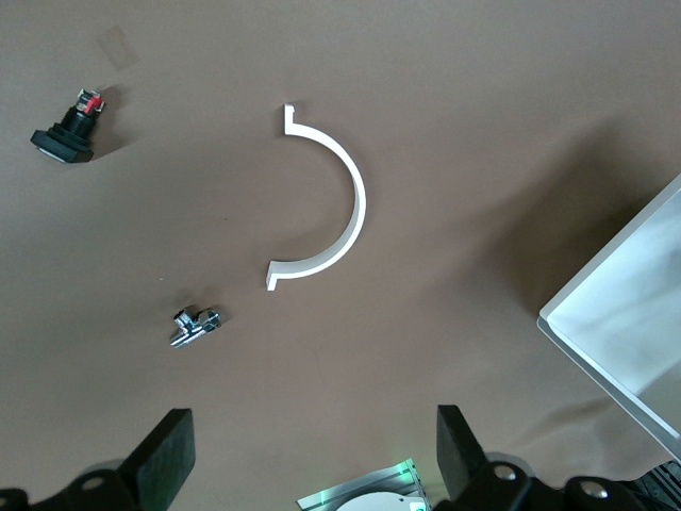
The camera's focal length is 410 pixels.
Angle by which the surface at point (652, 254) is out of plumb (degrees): 80 deg
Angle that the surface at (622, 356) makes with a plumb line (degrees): 1 deg
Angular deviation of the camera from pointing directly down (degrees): 27 deg
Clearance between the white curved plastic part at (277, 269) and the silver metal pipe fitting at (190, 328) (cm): 6.9 centimetres
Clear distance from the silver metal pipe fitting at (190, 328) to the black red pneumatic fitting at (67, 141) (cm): 17.9 centimetres
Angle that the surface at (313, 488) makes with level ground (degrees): 0 deg
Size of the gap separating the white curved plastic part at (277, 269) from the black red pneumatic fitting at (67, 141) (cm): 15.4 centimetres
